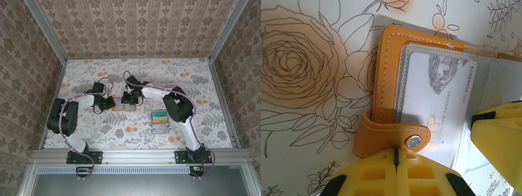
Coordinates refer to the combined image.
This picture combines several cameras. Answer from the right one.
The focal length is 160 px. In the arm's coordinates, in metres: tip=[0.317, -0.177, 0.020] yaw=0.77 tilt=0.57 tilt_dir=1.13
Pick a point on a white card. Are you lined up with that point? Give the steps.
White card: at (440, 93)
Where the gripper would land: (389, 150)
Error right in the picture ~ 0.031 m
Error up in the picture ~ 0.034 m
Picture right, in the arm's axes = (cos(yaw), sin(yaw)) = (cos(0.77), sin(0.77)) = (0.718, 0.696)
Picture up, in the arm's axes = (-sin(yaw), cos(yaw)) = (-0.696, 0.718)
Move = error right * picture right + error up * picture up = 0.031 * (0.718, 0.696) + 0.034 * (-0.696, 0.718) = (-0.001, 0.046) m
New position = tip + move = (0.317, -0.177) + (-0.001, 0.046) = (0.316, -0.131) m
Distance to move = sqrt((-0.001)**2 + 0.046**2) = 0.046 m
Lined up (within 0.02 m)? 0.046 >= 0.02, so no
